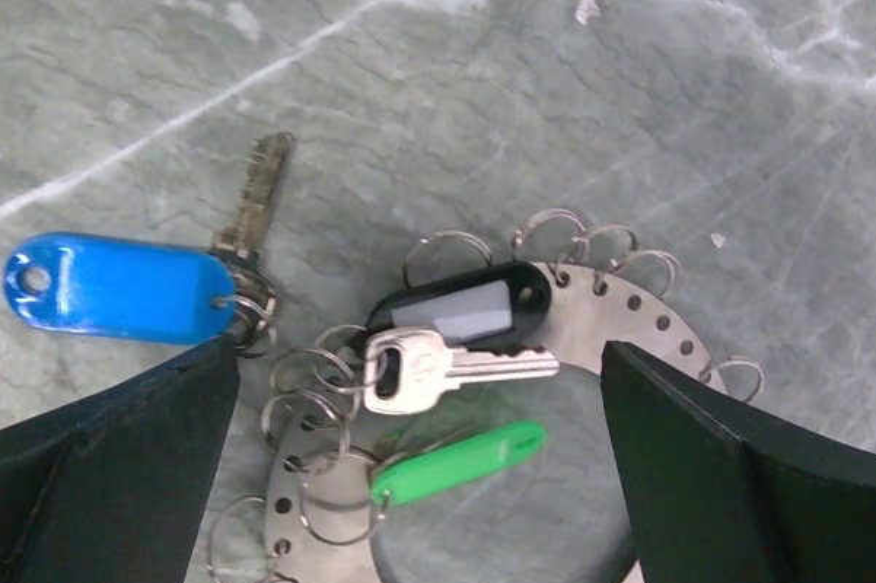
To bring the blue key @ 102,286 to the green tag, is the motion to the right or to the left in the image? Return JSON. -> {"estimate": "right"}
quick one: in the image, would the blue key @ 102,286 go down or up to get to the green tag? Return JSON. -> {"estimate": "down"}
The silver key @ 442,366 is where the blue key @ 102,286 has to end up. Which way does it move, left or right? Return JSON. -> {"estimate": "right"}
